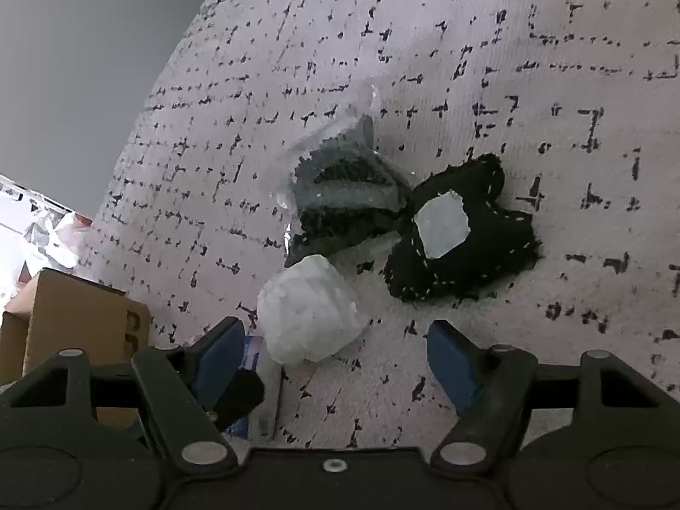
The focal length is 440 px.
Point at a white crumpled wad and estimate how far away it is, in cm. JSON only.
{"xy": [308, 319], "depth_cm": 17.9}
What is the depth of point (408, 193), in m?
0.194
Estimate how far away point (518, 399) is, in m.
0.069
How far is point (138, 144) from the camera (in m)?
0.446
